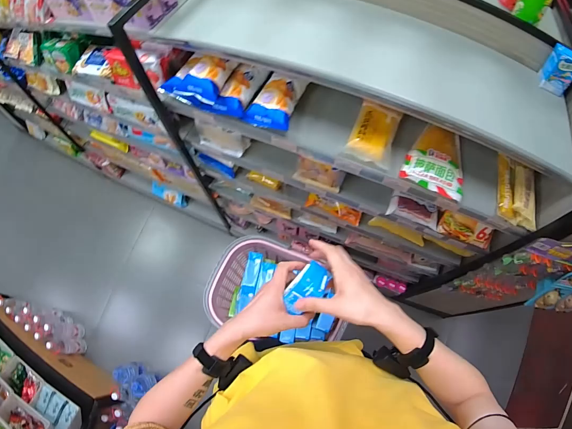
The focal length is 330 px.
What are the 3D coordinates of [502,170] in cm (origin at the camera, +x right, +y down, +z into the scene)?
(49.4, -8.5, 62.3)

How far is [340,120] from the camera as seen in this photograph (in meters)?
0.686

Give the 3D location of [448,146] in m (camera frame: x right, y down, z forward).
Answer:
(0.356, -0.138, 0.641)

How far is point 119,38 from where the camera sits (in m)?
0.489

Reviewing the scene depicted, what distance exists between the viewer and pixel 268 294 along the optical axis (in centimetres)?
51.2

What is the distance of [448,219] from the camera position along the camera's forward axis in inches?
29.29

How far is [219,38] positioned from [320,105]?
26.7cm

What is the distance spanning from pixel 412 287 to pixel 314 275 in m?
1.077

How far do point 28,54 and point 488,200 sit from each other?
1.443 meters

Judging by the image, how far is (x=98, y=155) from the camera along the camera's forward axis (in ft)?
5.013

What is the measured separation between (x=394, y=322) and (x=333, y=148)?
37.1 centimetres

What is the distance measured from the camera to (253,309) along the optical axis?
498mm

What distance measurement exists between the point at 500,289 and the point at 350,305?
0.654m

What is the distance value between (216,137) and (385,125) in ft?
1.446

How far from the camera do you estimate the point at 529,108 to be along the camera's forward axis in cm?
58.9

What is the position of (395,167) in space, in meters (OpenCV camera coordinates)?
(0.225, -0.092, 0.643)

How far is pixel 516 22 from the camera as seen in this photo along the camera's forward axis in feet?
1.624

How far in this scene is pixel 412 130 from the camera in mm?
663
